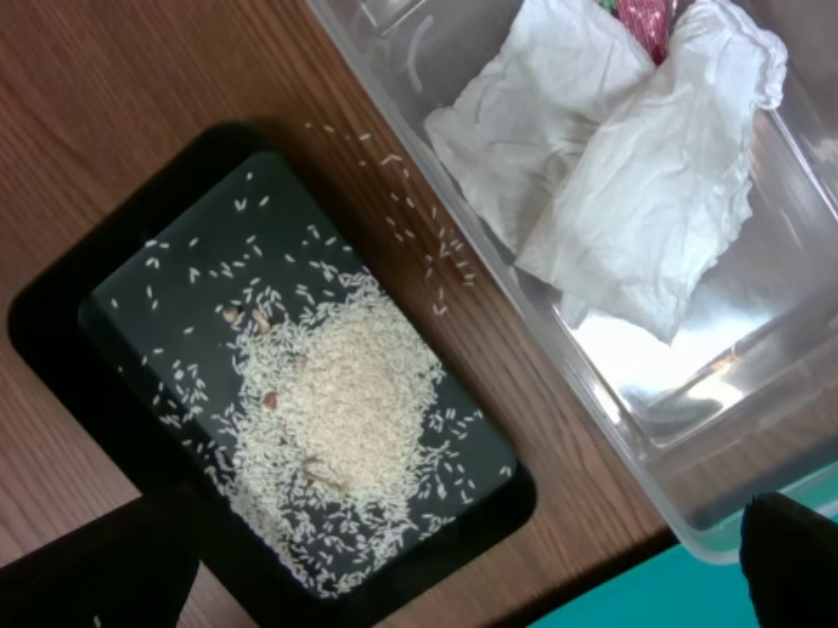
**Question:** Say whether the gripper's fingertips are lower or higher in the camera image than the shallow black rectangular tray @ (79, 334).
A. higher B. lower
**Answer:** B. lower

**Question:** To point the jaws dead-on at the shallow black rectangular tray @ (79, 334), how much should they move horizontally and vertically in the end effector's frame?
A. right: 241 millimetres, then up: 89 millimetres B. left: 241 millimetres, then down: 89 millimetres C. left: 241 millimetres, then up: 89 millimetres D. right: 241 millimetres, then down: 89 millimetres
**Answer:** B. left: 241 millimetres, then down: 89 millimetres

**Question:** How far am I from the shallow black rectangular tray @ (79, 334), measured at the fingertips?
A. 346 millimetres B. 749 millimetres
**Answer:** A. 346 millimetres

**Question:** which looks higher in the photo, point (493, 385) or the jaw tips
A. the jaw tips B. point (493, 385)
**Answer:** B. point (493, 385)

